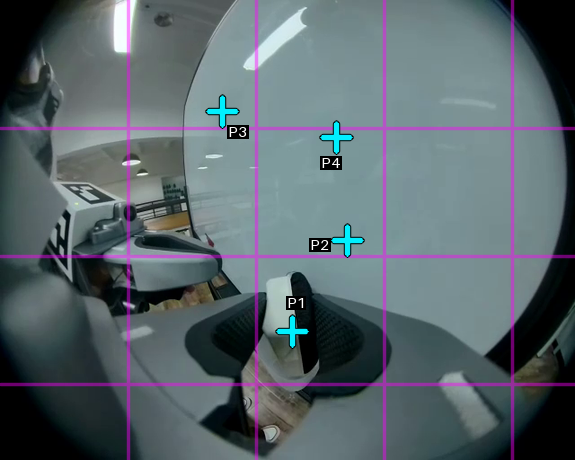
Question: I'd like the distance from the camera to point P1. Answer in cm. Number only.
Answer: 8.4

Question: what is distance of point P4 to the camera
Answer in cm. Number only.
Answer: 8.3

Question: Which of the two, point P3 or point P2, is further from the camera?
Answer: point P3

